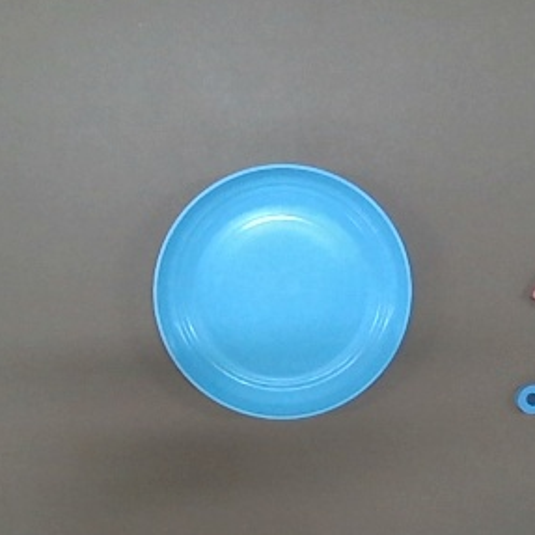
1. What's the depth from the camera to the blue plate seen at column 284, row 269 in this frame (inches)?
Around 22.4 inches
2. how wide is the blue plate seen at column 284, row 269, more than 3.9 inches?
Yes
